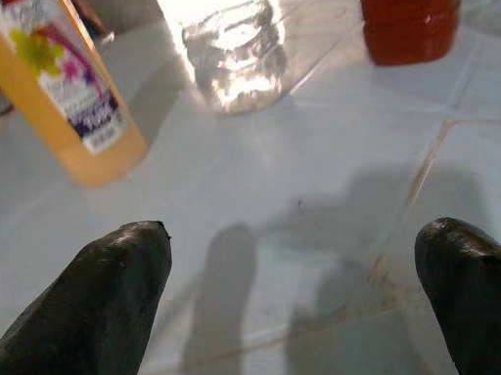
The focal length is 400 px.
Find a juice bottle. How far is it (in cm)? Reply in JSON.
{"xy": [26, 33], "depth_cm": 18.6}
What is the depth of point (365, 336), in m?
0.118
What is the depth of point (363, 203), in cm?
16.2
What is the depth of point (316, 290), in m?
0.136
